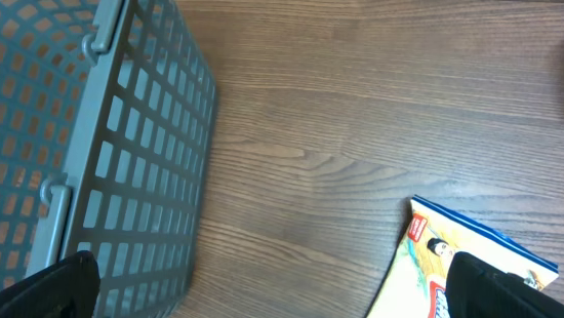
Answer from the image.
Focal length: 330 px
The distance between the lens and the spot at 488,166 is 0.40 meters.
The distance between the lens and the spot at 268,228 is 0.44 meters.
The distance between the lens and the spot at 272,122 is 0.48 meters.
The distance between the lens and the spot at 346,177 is 0.43 meters.
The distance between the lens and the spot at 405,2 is 0.48 meters.
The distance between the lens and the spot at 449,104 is 0.43 meters.
